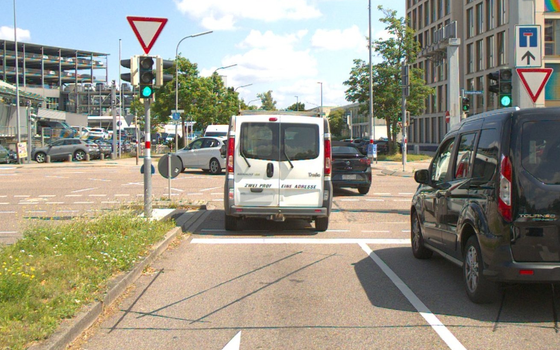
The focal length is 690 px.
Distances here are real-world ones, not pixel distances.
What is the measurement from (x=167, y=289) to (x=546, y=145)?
395cm

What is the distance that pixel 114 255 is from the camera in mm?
8139

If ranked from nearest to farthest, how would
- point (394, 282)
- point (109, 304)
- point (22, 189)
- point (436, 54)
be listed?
point (109, 304), point (394, 282), point (22, 189), point (436, 54)

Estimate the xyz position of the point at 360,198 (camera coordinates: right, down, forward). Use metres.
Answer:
(2.22, 0.61, 18.95)

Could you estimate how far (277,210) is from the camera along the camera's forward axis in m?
11.2

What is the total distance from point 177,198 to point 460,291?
11463 millimetres

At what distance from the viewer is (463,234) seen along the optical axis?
7.30 meters

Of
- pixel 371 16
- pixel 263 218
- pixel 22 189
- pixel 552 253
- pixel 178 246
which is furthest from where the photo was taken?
pixel 371 16

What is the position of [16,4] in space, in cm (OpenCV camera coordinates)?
(-1631, -1000, 4268)

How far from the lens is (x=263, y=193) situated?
11.3m

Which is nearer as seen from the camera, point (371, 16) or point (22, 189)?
point (22, 189)

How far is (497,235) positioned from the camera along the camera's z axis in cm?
598

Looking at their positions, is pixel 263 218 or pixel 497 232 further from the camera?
pixel 263 218

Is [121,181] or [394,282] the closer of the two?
[394,282]

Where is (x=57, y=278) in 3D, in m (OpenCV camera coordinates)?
(-2.16, 0.96, 6.79)

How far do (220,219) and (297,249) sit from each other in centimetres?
424

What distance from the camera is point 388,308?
21.3 ft

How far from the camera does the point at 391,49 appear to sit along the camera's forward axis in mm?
55852

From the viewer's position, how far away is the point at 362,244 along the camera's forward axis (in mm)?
10472

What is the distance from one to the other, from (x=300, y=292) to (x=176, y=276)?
176cm

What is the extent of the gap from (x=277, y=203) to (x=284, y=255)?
6.69 feet

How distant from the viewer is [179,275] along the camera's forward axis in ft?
26.4

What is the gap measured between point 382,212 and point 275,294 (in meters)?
8.85
